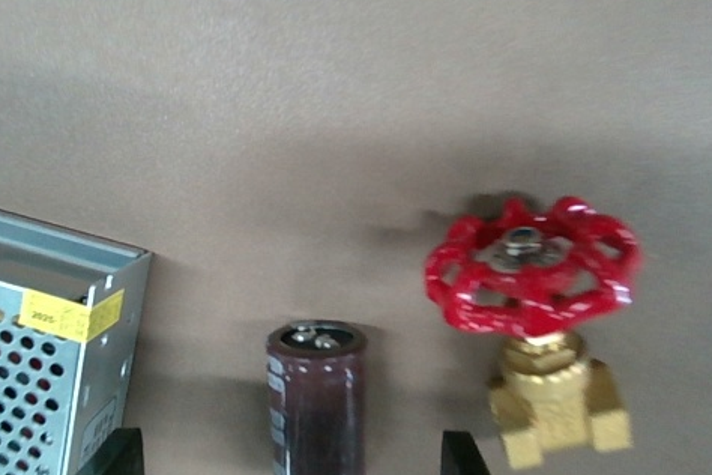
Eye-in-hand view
(1) If a scanner swept across the photo starting from its left edge, which would it reach first, the valve at x=524, y=275 or the capacitor at x=317, y=378?
Solution: the capacitor
(2) Looking from the camera, on which side of the capacitor at x=317, y=378 would you find the valve at x=524, y=275, right or left?
Solution: right
(3) Trimming the image upward from its lower edge, which of the capacitor at x=317, y=378 or the valve at x=524, y=275 is the first to be trimmed off?
Solution: the capacitor
